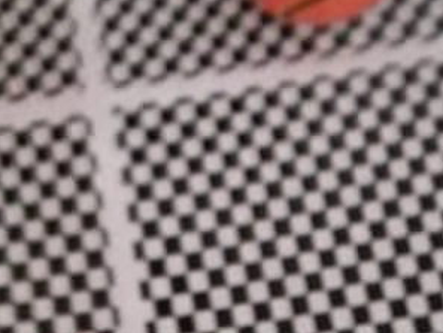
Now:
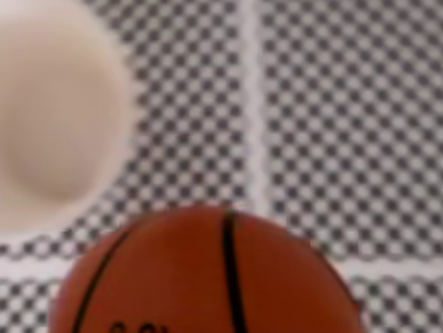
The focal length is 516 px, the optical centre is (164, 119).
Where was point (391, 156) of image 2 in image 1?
out of view
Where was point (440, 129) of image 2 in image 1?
out of view
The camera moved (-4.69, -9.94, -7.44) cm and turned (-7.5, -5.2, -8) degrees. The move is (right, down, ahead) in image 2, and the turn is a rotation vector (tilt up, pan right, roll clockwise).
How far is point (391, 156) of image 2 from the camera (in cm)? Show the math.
In image 1: out of view, so can't triangulate
Estimated depth: about 25.1 cm
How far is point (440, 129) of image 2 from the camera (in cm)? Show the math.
In image 1: out of view, so can't triangulate
Estimated depth: about 25.1 cm
